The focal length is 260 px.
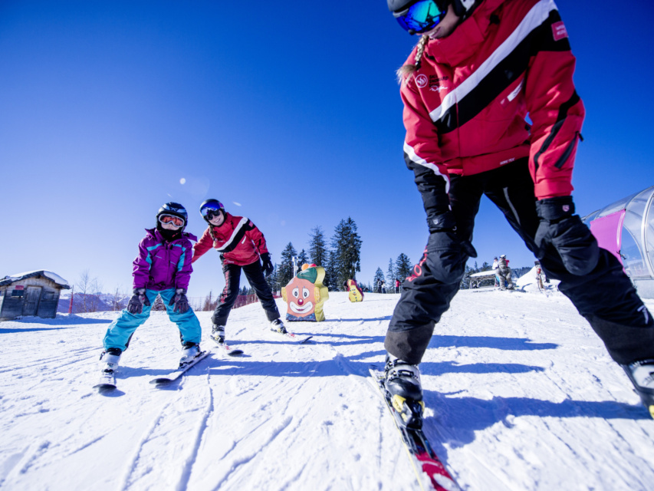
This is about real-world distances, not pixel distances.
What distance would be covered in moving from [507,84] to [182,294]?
3304 mm

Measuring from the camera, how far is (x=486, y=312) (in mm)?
5272

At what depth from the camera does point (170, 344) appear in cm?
355

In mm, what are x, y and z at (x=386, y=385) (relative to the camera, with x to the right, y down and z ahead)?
(307, 724, 1345)

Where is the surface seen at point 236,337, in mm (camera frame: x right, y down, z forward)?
(-1384, 1409, 4026)

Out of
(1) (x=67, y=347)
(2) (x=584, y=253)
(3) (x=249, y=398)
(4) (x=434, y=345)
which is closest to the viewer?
(2) (x=584, y=253)

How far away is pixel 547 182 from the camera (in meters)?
1.21

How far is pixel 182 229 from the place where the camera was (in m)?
3.23

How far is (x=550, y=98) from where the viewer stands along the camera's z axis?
1240 mm

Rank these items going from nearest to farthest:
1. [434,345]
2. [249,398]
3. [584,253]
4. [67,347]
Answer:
[584,253]
[249,398]
[434,345]
[67,347]

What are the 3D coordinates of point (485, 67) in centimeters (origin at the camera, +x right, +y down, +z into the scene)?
(83, -93, 137)

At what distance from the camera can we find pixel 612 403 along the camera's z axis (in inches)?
50.1

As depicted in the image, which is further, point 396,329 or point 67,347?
point 67,347

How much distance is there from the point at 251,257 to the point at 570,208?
12.9 feet

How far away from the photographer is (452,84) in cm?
145

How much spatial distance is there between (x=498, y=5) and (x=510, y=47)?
0.21 m

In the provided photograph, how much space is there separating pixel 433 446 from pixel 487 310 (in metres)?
5.59

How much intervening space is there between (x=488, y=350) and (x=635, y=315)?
1484 millimetres

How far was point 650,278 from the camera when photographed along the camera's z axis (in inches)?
338

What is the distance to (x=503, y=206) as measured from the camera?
157cm

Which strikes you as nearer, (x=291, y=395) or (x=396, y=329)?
(x=396, y=329)

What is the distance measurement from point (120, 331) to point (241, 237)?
200cm

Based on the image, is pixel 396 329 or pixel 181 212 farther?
pixel 181 212
